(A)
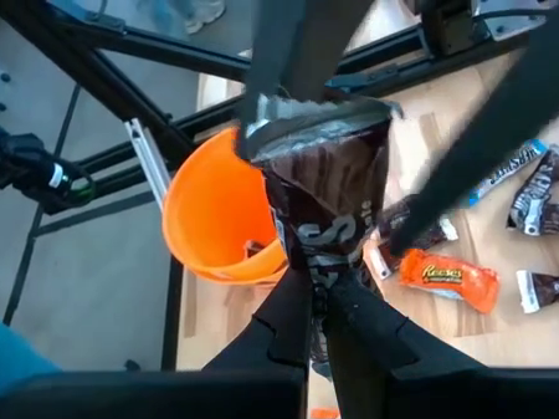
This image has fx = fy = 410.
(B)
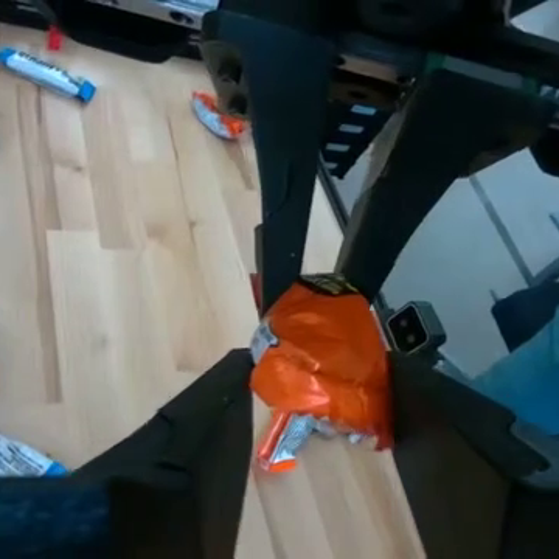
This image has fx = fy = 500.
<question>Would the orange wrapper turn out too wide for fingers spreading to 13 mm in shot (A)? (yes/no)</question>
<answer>yes</answer>
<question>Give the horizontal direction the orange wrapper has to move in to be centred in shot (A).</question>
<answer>left</answer>
